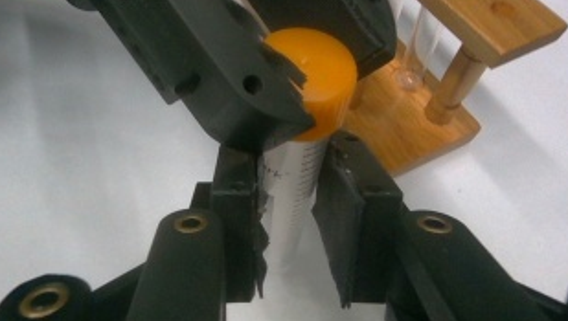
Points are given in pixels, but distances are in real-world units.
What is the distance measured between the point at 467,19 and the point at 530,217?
0.373ft

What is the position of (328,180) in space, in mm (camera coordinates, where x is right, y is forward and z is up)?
(10, 93, -5)

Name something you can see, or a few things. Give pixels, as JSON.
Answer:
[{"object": "clear plastic tube", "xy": [289, 184]}]

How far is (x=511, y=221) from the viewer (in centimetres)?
21.3

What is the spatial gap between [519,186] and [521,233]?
2.8 centimetres

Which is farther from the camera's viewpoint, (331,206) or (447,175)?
(447,175)

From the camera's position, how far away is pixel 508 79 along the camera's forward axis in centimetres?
26.0

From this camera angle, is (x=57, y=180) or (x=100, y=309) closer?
(x=100, y=309)

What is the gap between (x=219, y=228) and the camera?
0.226ft

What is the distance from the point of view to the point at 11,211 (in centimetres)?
19.6

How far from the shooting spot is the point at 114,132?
223 mm

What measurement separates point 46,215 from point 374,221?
18.4 centimetres

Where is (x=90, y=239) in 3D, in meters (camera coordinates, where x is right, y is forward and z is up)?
(-0.096, 0.192, -0.039)

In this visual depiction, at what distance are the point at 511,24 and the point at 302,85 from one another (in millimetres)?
129

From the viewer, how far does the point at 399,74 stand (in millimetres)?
233

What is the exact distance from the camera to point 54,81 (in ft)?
0.783

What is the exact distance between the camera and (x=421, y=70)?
22.3 cm

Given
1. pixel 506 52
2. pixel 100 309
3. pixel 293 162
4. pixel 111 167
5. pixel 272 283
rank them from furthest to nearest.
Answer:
pixel 111 167 > pixel 272 283 > pixel 506 52 > pixel 293 162 > pixel 100 309
